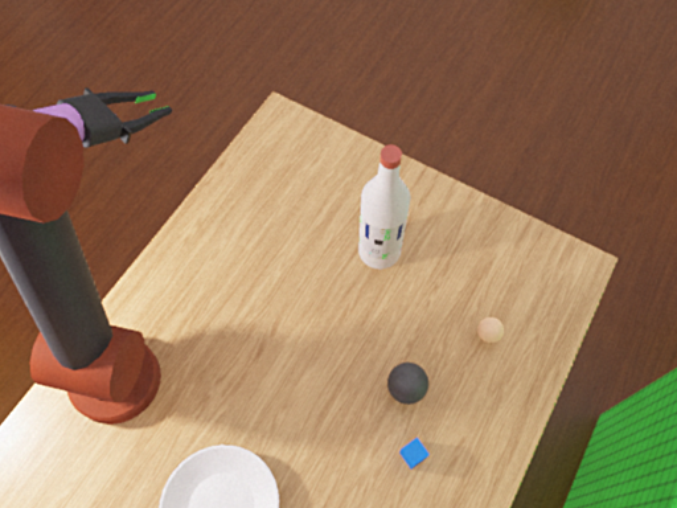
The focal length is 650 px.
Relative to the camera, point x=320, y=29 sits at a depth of 96 inches.
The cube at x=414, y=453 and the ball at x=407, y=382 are 4 inches apart.
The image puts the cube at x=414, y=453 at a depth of 39 inches.
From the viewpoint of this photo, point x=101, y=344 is 35 inches away.
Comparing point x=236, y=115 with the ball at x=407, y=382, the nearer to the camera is the ball at x=407, y=382.
